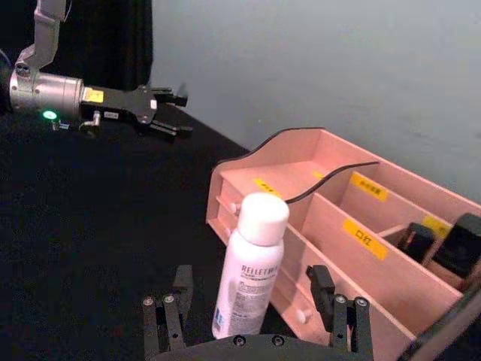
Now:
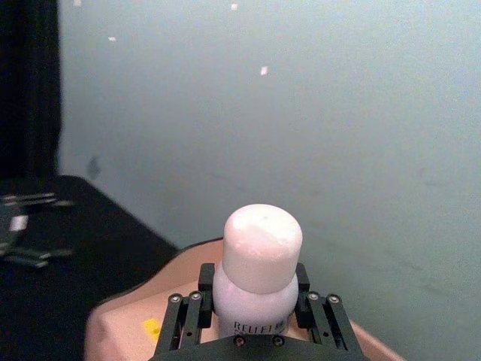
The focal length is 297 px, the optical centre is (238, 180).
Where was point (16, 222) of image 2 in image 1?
[153, 104]
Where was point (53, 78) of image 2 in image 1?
[144, 13]
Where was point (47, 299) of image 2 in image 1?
[166, 179]
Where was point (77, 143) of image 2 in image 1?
[166, 74]
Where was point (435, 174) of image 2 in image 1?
out of view
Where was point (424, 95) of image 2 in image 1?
out of view
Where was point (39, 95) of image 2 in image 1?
[133, 30]
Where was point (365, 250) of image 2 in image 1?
[450, 137]
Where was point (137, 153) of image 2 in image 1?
[223, 75]
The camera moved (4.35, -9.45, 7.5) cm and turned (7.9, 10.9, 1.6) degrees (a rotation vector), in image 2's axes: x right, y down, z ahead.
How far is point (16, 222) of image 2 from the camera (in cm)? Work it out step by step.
In image 1: (153, 104)
Lens distortion: small
Corrected for the turn = (153, 104) rotated by (-7.9, -10.9, -1.6) degrees = (89, 146)
Disparity in y = 146 - 222 = -76 px
Pixels from centre = 146 - 180 = -34 px
Depth = (focal length × move down - pixels from centre × move ahead) / disparity = (297 × (-9.45) - (-34) × 7.5) / (-76) = (-2806.65 - (-255)) / (-76) = -2551.65 / (-76) = 33.6 cm
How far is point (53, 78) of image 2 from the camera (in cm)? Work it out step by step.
In image 1: (144, 13)
Lens distortion: small
Corrected for the turn = (144, 13) rotated by (-7.9, -10.9, -1.6) degrees = (82, 56)
Disparity in x = 82 - 53 = 29 px
Pixels from centre = 82 - 238 = -156 px
Depth = (focal length × move right - pixels from centre × move ahead) / disparity = (297 × 4.35 - (-156) × 7.5) / 29 = (1291.95 - (-1170)) / 29 = 2461.95 / 29 = 84.9 cm
